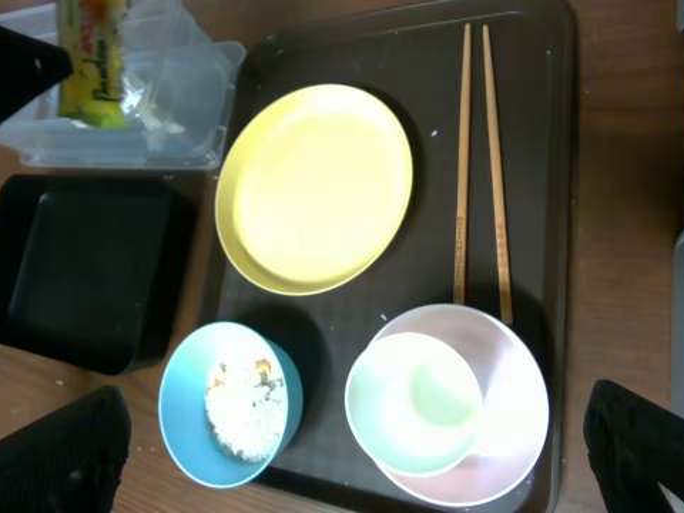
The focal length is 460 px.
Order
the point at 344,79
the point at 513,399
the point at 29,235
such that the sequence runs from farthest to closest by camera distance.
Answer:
the point at 29,235 → the point at 344,79 → the point at 513,399

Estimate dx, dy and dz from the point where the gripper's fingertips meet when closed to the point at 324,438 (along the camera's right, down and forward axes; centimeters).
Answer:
(-1.5, 10.6, 26.3)

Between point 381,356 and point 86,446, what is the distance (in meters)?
0.243

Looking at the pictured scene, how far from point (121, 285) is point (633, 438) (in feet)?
1.592

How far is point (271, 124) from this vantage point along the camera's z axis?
42.7cm

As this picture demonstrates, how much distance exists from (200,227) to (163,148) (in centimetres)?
8.4

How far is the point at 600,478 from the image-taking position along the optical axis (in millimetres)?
90

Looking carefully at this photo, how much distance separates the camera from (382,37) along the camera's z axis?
0.410 meters

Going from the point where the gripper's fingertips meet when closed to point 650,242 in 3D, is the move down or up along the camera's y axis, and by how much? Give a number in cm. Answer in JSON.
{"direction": "up", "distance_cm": 4.3}

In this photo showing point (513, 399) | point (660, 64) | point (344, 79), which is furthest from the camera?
point (344, 79)

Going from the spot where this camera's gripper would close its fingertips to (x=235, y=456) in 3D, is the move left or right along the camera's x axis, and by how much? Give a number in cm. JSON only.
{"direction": "left", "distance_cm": 8.6}

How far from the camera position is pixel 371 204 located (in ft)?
1.245

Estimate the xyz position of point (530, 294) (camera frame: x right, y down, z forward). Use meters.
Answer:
(0.131, 0.026, 0.318)

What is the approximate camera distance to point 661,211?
11.75 inches

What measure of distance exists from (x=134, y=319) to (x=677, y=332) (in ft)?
1.473

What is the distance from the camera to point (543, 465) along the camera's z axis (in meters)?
0.291

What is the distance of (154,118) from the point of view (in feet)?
1.262

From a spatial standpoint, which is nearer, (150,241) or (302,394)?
(302,394)

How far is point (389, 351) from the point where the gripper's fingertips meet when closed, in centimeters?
22.3

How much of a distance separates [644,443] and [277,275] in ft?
1.119

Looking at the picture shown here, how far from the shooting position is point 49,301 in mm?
517

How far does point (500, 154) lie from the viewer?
0.345 meters

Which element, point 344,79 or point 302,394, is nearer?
point 302,394

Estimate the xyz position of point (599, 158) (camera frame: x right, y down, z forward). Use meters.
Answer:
(0.181, -0.069, 0.320)

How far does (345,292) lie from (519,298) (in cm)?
13.2

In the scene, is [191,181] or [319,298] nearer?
[319,298]

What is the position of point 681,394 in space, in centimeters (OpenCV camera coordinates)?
(19.3, 7.8, 25.8)
